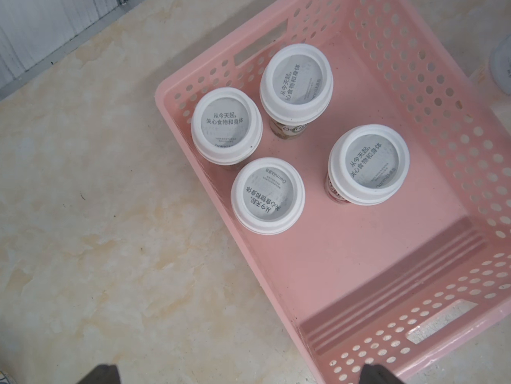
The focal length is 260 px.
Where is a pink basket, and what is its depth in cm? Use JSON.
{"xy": [386, 280], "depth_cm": 29.6}
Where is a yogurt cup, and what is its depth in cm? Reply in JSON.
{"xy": [297, 84], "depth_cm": 24.7}
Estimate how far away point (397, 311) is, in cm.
28.5
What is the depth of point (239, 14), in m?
0.343
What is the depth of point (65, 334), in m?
0.328
